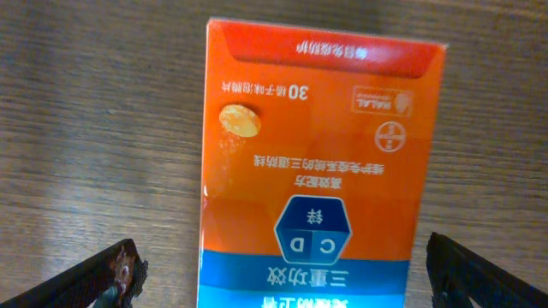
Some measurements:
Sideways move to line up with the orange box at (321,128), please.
The off-center distance of the orange box at (321,128) from the gripper centerline is 0.6 in right.

